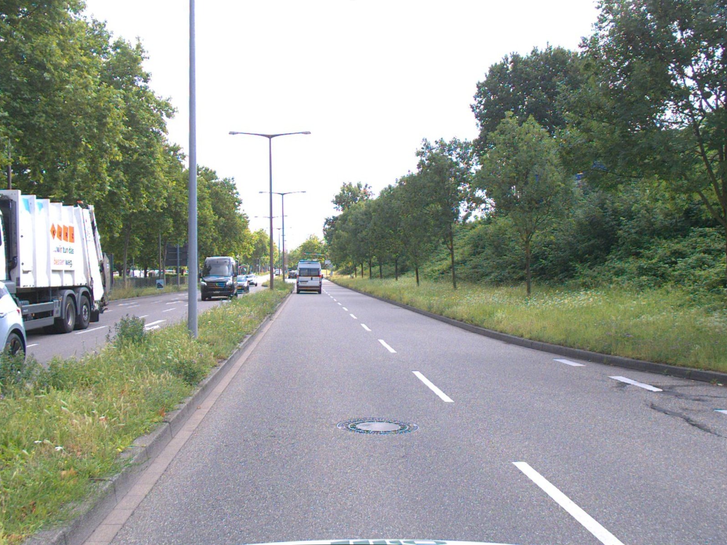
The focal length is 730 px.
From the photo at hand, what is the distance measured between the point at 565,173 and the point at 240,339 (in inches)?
343

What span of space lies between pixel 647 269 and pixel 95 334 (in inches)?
722

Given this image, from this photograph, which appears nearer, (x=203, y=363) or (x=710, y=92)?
(x=203, y=363)

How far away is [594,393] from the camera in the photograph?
33.2ft

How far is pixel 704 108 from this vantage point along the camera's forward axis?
569 inches

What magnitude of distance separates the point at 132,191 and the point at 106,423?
122 ft

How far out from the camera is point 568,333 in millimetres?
16435

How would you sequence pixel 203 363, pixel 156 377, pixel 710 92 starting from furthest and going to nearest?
pixel 710 92, pixel 203 363, pixel 156 377

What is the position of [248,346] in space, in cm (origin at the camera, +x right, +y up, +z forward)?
(-237, -146, 1506)

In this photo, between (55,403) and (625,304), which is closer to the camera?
(55,403)

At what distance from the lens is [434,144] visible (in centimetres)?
4645

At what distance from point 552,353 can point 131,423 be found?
423 inches

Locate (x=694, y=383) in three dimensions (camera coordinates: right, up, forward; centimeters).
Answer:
(498, -160, 1113)

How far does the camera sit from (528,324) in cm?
1900

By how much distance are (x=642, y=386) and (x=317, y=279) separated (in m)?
49.7

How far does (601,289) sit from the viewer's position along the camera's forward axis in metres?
25.2

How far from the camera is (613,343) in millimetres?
14540

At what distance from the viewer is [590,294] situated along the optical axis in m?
26.2

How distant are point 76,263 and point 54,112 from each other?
9761mm

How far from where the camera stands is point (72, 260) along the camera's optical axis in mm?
20211

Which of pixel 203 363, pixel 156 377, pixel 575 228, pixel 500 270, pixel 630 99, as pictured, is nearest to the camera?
pixel 156 377

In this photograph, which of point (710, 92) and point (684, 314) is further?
point (684, 314)

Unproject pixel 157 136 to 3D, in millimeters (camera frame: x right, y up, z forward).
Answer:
(-12460, 7833, 44110)
